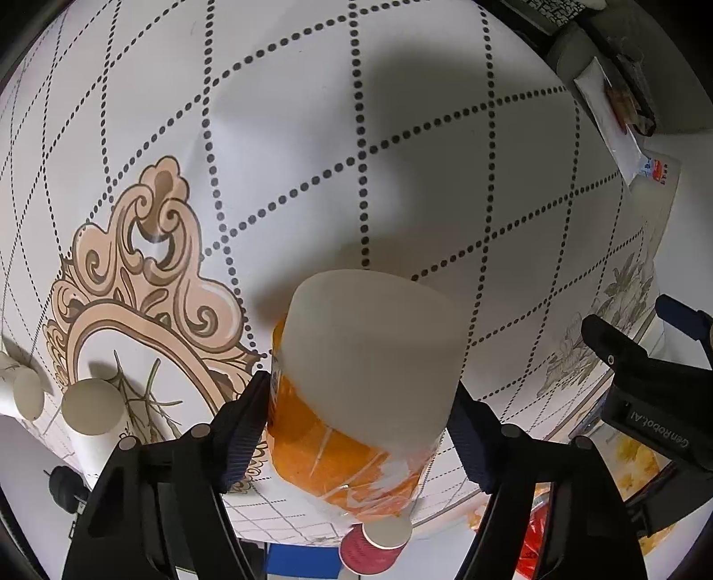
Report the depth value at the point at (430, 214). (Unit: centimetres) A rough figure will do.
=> 11 cm
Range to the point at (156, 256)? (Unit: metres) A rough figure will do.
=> 0.10 m
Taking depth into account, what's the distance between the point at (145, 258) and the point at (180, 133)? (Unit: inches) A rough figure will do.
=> 2 in
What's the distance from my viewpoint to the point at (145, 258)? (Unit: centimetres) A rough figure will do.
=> 10 cm
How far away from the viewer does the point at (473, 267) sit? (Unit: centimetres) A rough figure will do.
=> 12 cm
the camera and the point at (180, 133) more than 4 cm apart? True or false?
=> true
